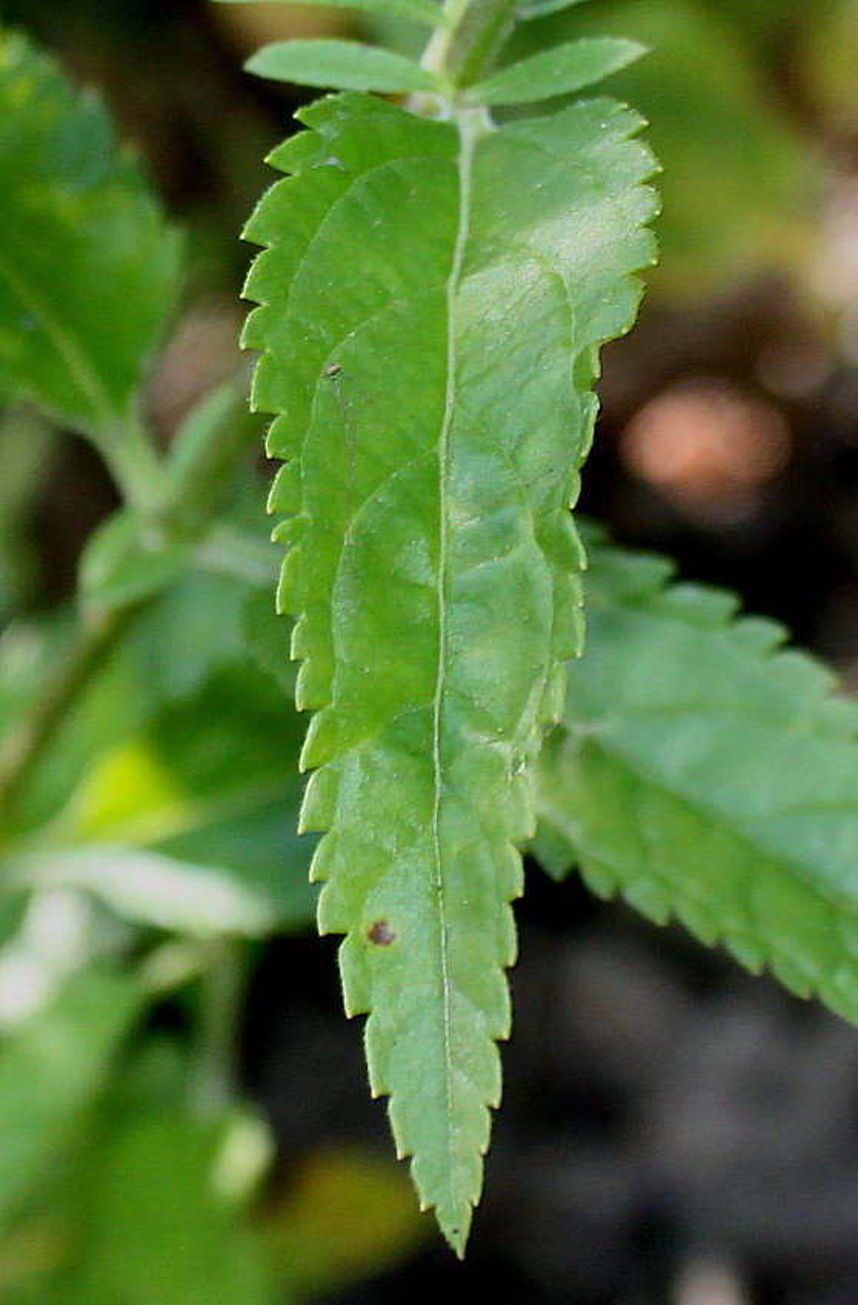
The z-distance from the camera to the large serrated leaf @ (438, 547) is 11 cm.
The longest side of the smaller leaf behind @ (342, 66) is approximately 1 cm.
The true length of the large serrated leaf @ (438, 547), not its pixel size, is 6 cm.
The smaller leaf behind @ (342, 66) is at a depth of 12 cm.
